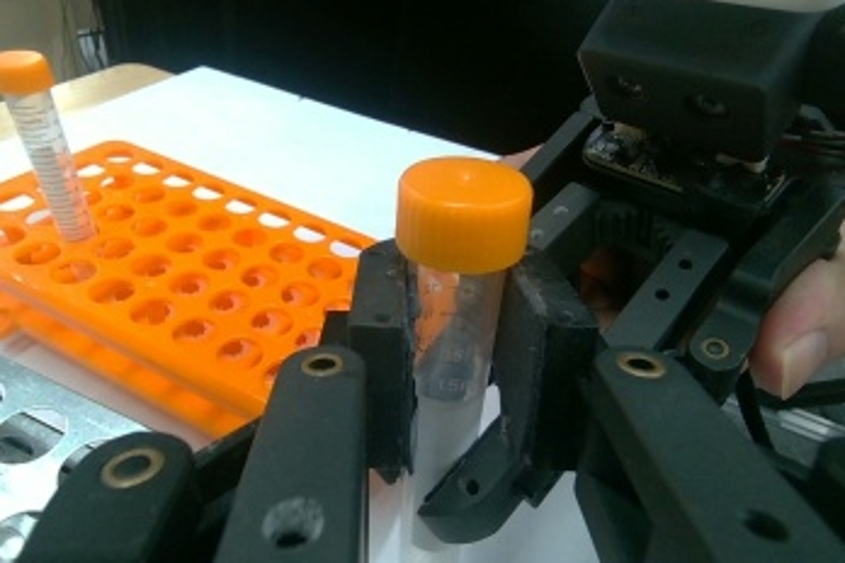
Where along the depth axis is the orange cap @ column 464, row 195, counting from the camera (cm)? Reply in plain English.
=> The orange cap @ column 464, row 195 appears at a camera distance of 8.1 centimetres.
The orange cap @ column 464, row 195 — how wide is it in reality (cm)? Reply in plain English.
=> The width of the orange cap @ column 464, row 195 is 2.0 centimetres.
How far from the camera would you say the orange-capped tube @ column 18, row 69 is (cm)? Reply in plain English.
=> The depth of the orange-capped tube @ column 18, row 69 is 20.1 centimetres.
